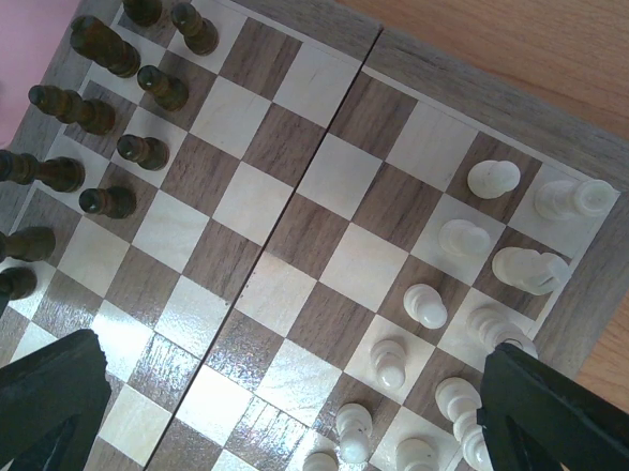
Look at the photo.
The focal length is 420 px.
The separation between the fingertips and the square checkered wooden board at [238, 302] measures 10.4 centimetres.
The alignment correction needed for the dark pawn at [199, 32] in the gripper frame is 4.4 centimetres left and 6.4 centimetres up.
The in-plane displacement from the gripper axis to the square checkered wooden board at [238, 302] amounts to 2.8 centimetres left and 5.0 centimetres down.
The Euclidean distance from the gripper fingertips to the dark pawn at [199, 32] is 15.1 centimetres.
